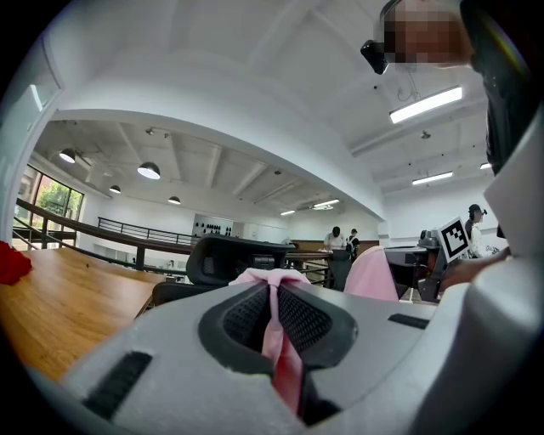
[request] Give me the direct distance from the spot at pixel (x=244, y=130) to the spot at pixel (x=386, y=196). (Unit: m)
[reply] 5.60
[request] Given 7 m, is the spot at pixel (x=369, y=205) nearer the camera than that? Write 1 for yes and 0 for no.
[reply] 1
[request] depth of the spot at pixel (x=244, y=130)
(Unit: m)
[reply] 1.36
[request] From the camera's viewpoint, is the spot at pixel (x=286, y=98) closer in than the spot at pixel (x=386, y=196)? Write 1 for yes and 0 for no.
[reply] 1
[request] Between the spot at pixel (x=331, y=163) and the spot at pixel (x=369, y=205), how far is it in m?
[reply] 1.92
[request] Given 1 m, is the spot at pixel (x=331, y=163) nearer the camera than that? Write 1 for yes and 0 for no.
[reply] 0
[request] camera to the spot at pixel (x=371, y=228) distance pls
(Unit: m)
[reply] 4.53
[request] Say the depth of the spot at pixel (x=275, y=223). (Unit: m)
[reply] 6.54
